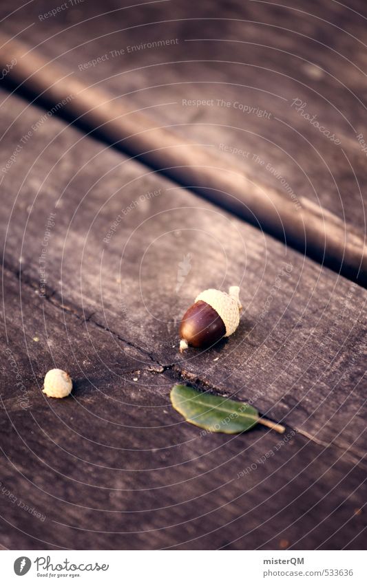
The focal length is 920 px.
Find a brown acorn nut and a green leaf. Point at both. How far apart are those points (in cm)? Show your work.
Brown acorn nut: at (210, 318), depth ≈ 25.9 cm
Green leaf: at (217, 412), depth ≈ 24.2 cm
Offset in the image plane ≈ 2.4 cm
Depth offset = 25.9 - 24.2 = 1.7 cm
Distance = sqrt(offset in the image plane^2 + depth offset^2) = sqrt(2.4^2 + 1.7^2) = 2.9 cm
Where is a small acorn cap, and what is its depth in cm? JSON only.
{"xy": [224, 306], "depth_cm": 26.2}
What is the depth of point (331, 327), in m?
0.268
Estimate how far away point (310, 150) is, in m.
0.325
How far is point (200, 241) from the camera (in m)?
0.295
